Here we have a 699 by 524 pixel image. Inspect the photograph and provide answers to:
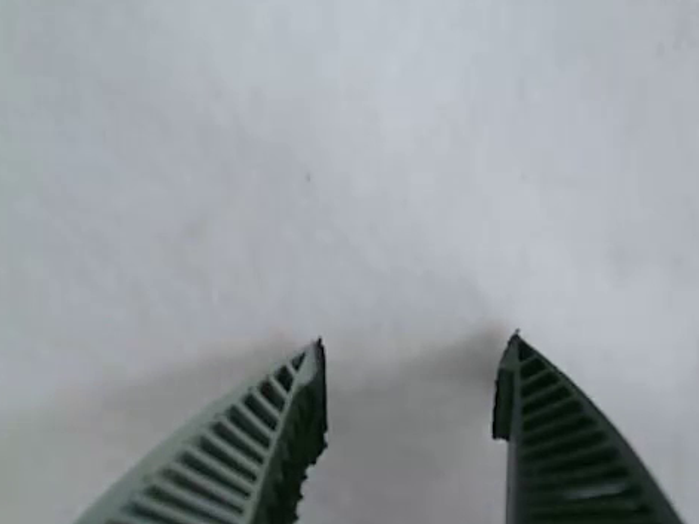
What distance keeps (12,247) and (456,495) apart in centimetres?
10.7

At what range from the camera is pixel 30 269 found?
146 millimetres

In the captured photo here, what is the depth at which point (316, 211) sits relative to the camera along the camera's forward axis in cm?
13.3

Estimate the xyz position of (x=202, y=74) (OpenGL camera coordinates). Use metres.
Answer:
(-0.031, 0.040, -0.143)

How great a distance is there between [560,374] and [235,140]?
0.081 m

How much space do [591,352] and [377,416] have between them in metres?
0.044

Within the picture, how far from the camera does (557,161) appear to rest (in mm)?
141

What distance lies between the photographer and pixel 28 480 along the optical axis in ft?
0.487

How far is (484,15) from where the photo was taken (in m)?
0.142

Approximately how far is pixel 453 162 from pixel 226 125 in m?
0.049

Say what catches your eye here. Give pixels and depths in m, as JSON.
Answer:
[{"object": "bare white table", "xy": [336, 66], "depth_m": 0.142}]

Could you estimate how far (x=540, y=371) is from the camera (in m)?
0.121

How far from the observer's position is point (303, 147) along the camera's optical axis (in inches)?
5.49

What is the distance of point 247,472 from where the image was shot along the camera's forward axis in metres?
0.105

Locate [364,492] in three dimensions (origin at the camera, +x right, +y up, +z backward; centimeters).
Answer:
(0.3, -4.6, -13.5)
